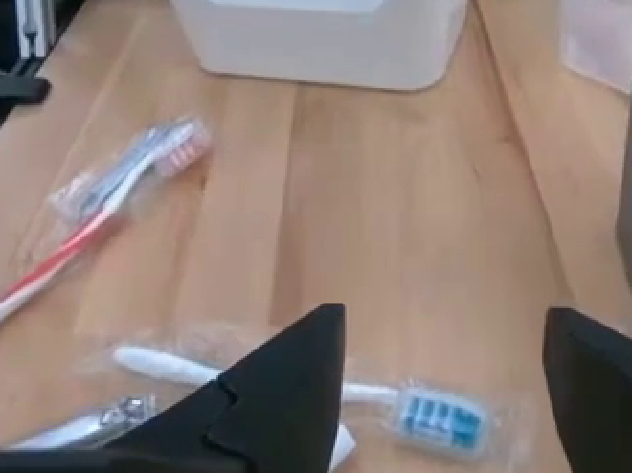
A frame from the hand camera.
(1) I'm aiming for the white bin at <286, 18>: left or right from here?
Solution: left
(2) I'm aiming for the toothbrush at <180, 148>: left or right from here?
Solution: left
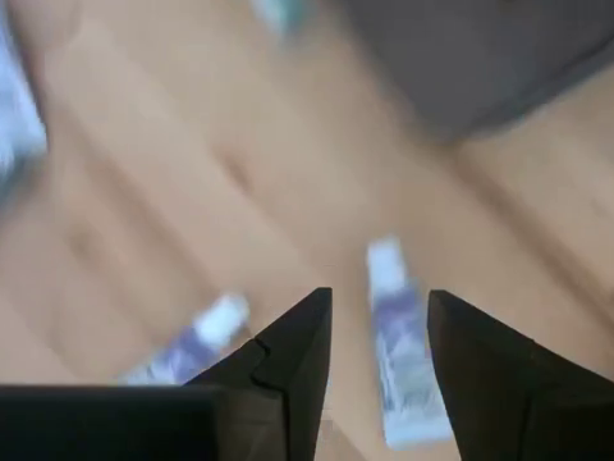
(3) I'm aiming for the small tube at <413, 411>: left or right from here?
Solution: right
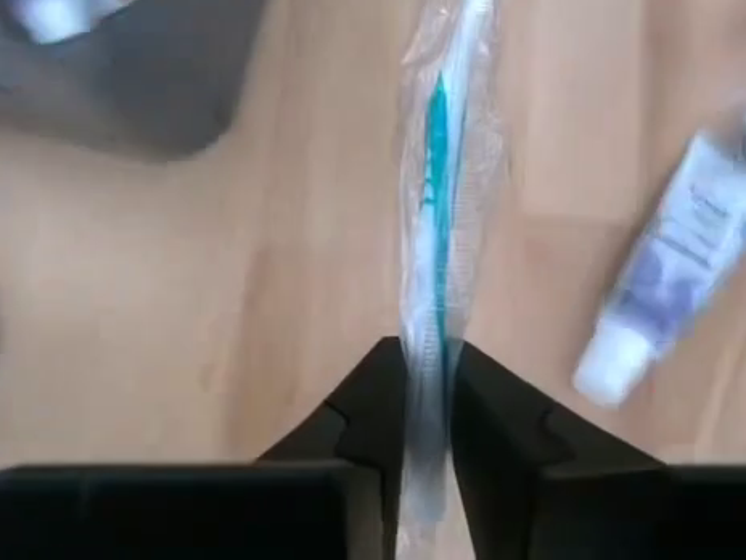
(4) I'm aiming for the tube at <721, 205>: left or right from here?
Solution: right
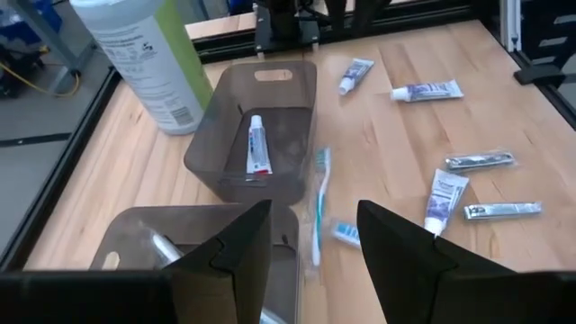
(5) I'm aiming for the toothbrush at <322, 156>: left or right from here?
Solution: right
